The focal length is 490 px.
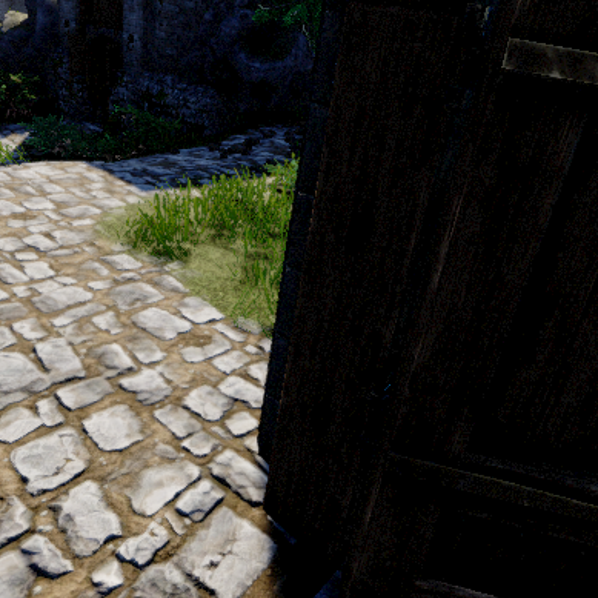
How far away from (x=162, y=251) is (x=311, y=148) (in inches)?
128

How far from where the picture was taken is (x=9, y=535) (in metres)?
2.18

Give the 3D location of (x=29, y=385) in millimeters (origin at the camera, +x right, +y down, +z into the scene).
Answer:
(-1559, 482, 2974)

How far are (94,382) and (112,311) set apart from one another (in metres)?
0.83

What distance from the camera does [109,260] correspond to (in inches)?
179

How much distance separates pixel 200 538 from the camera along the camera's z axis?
2284 mm

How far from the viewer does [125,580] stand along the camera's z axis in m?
2.09

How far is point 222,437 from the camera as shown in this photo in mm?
2820

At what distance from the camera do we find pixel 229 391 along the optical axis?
3166 mm

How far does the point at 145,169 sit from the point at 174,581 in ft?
20.5

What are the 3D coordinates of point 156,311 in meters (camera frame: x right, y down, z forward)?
(-1.10, 0.08, 3.87)

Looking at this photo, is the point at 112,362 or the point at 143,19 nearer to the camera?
the point at 112,362

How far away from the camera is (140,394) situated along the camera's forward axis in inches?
119

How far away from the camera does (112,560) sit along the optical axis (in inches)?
84.7

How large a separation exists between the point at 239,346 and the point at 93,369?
96cm

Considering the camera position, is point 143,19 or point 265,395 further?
point 143,19

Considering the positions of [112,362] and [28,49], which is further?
[28,49]

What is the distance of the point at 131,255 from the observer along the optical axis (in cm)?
470

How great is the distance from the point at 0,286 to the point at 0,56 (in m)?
16.9

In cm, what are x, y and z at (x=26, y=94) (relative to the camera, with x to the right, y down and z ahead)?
(-847, -642, 1511)

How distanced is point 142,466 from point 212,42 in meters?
11.3

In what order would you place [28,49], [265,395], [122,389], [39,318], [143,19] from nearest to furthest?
[265,395] → [122,389] → [39,318] → [143,19] → [28,49]

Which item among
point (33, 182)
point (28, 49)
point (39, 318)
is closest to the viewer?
point (39, 318)
